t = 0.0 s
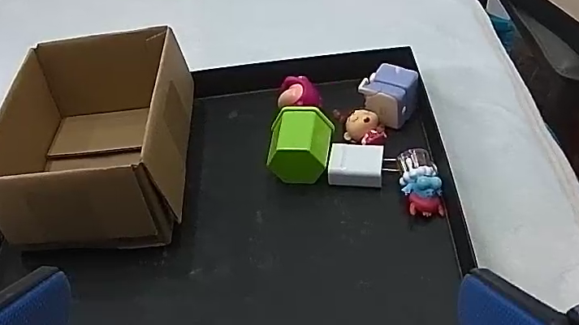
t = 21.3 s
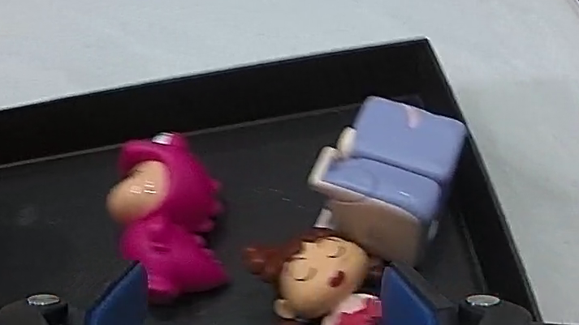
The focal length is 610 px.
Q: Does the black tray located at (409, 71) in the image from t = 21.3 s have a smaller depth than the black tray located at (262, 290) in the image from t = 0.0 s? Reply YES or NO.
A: YES
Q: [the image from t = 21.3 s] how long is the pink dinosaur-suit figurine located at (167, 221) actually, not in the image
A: Around 2.3 inches
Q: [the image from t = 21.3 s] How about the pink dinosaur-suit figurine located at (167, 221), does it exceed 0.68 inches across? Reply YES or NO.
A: YES
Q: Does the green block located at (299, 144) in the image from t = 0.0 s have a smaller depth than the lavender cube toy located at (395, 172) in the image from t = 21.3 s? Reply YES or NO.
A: NO
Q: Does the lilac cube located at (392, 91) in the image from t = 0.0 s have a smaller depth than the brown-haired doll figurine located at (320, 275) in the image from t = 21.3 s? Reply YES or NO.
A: NO
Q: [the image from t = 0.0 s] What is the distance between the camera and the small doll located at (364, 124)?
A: Around 20.4 inches
